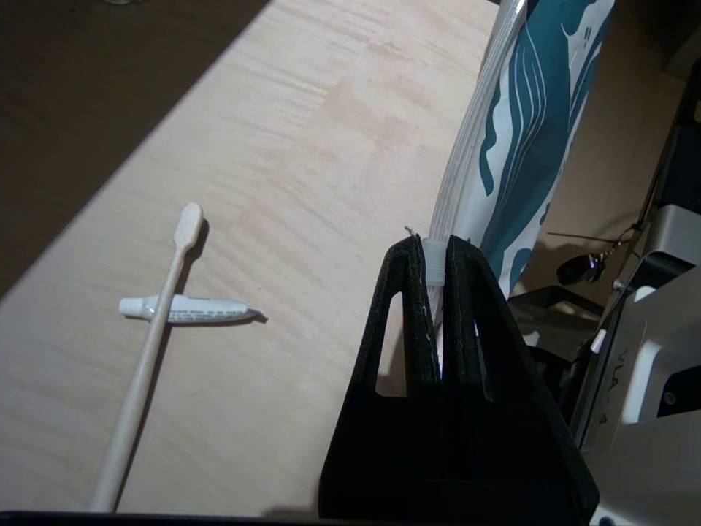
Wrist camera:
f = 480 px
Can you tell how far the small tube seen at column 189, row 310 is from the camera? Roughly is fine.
around 25 centimeters
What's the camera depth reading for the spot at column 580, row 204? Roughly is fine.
around 114 centimeters
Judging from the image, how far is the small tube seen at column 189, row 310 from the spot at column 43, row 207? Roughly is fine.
around 11 centimeters
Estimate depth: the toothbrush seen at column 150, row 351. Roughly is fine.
around 24 centimeters
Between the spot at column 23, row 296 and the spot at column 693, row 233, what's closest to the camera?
the spot at column 23, row 296
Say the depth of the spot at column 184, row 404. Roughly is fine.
around 24 centimeters
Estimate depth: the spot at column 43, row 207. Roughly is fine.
around 28 centimeters
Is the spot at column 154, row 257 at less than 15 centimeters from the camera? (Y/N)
N
